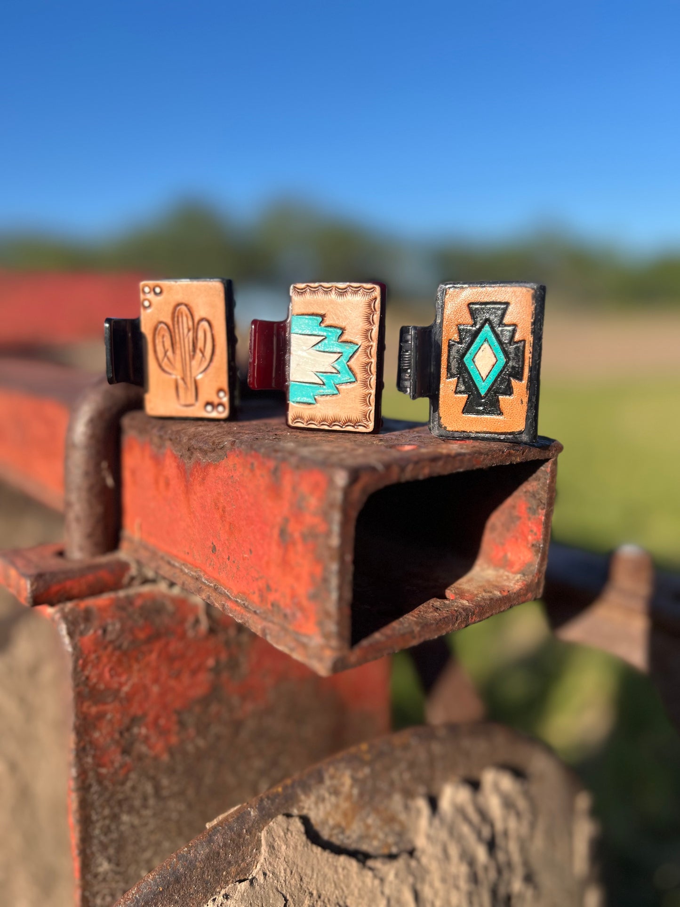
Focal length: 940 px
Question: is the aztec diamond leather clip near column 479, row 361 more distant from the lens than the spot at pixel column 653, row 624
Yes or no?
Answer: No

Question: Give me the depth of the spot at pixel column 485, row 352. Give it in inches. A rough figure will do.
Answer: It's roughly 15 inches from the lens.

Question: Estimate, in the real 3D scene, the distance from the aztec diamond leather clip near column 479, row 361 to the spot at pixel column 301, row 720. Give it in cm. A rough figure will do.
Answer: approx 26 centimetres

